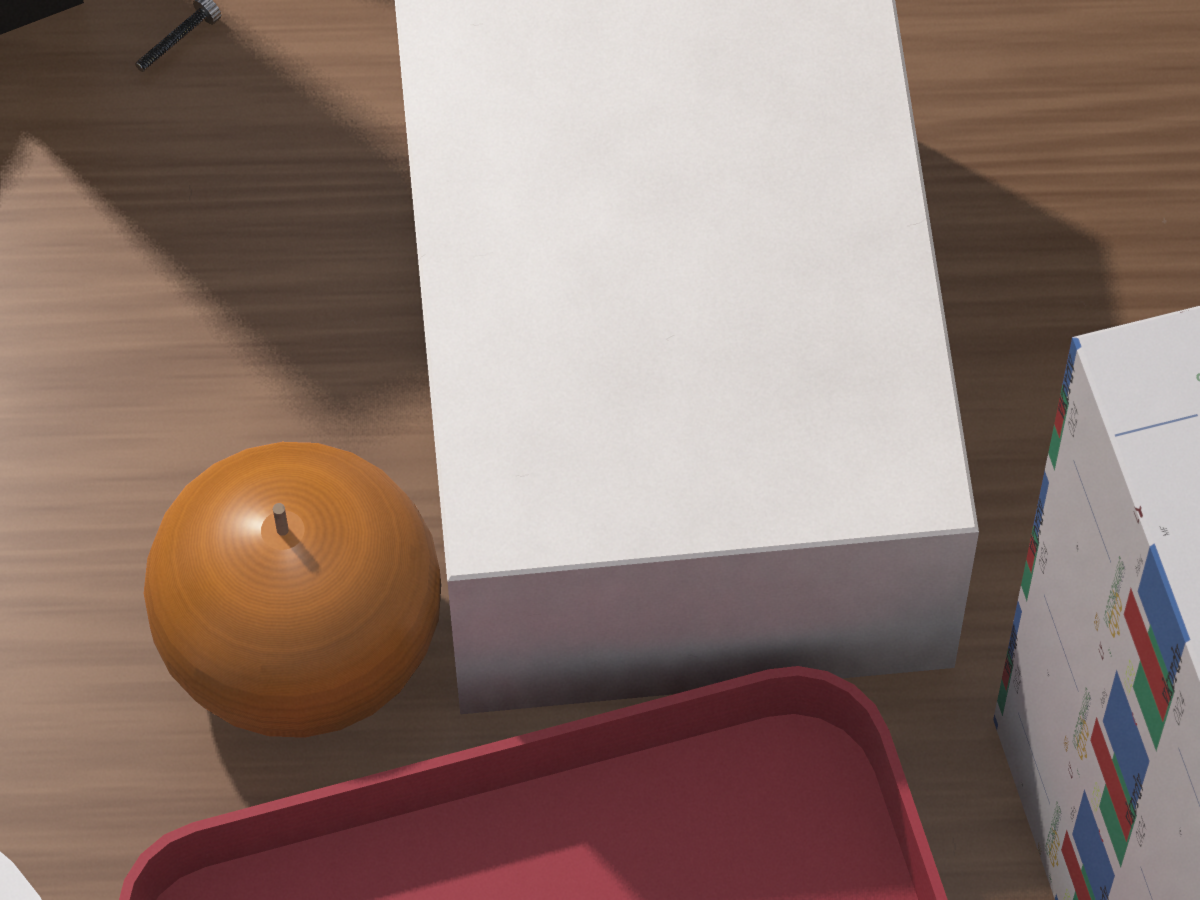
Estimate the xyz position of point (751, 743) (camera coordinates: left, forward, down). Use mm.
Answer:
(-32, 860, 63)

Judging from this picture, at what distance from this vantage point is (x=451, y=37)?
86.2 cm

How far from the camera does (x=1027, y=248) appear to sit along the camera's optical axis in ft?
3.011

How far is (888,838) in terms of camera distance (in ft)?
2.788

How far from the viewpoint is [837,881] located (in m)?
0.845

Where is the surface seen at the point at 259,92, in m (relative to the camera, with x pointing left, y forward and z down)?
(0.080, 0.938, -0.084)

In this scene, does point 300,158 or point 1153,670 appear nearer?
point 1153,670

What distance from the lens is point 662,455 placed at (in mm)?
816

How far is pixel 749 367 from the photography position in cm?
82.5

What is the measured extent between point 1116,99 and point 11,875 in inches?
12.41

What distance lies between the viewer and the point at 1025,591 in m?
0.800

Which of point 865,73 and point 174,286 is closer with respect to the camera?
point 865,73

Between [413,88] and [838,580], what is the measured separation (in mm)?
141

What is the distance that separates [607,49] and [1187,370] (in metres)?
0.199

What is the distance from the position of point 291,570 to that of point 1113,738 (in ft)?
0.574

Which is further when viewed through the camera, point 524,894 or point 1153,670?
point 524,894

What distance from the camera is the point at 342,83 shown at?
3.080ft
